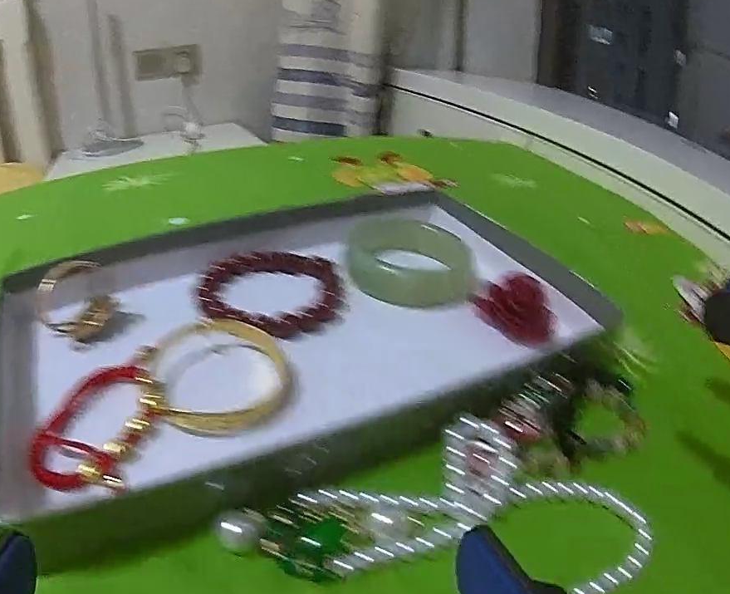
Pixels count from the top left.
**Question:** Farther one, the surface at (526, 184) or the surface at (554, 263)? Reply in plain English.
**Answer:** It would be the surface at (526, 184).

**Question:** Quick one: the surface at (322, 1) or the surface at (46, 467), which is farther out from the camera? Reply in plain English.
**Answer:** I think the surface at (322, 1).

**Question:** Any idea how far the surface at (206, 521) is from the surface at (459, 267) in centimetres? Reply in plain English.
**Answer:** roughly 19.1 centimetres

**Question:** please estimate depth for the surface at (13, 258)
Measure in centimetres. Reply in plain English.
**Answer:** 31.1 centimetres from the camera.

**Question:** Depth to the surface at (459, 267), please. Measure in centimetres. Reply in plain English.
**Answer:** 28.4 centimetres, roughly.

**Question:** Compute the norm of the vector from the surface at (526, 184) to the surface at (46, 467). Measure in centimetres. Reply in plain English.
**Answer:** I get 50.2 centimetres.

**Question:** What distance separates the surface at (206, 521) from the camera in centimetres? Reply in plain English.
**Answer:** The depth is 15.1 centimetres.

